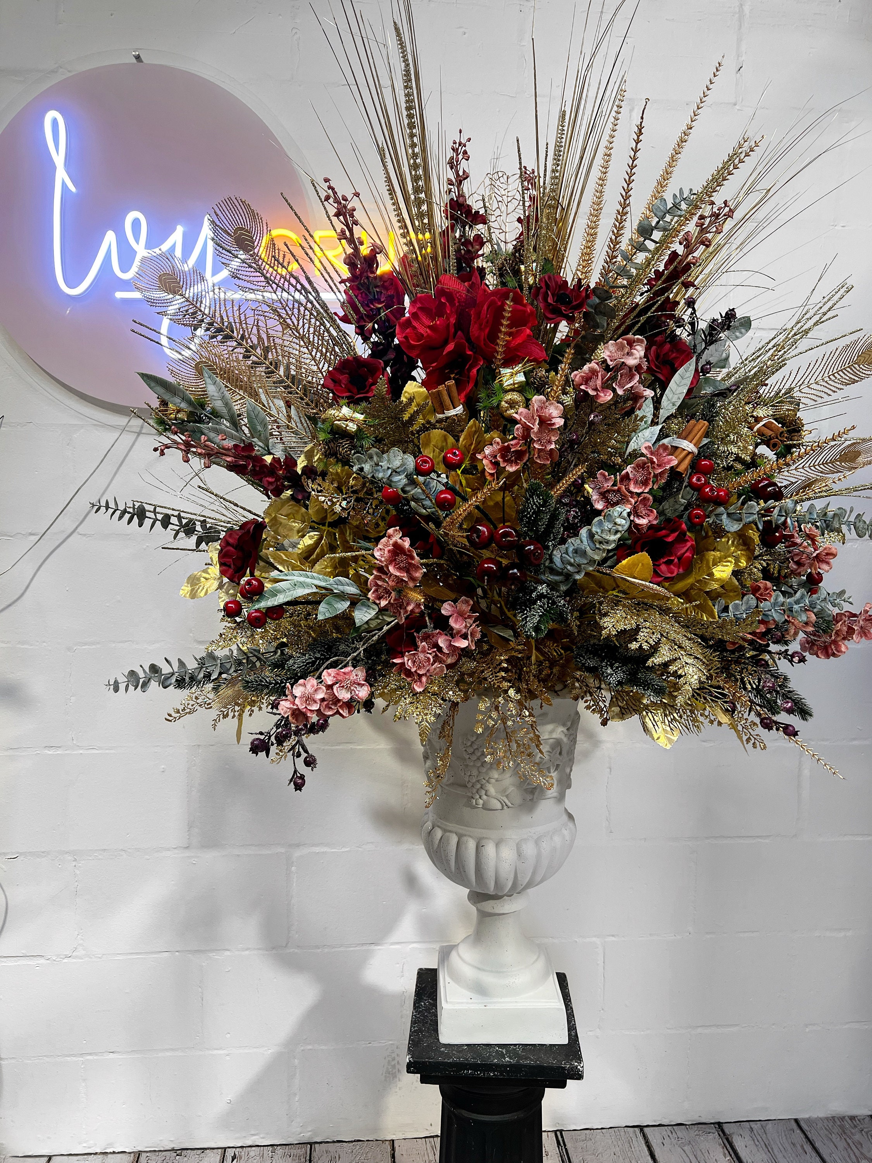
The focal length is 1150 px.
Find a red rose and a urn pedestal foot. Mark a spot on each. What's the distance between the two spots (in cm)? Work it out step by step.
Red rose: at (664, 549), depth ≈ 160.5 cm
Urn pedestal foot: at (499, 982), depth ≈ 200.3 cm
Offset across the image ≈ 77.4 cm
Depth offset = 200.3 − 160.5 = 39.8 cm
Straight-line distance = √(offset across the image² + depth offset²) = √(77.4² + 39.8²) = 87.0 cm
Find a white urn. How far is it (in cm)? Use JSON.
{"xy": [498, 879], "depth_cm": 194.0}
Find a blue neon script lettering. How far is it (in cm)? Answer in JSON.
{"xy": [108, 237], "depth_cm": 244.4}
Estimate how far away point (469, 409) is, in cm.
172.1
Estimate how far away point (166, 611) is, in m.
2.56
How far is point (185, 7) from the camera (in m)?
2.44
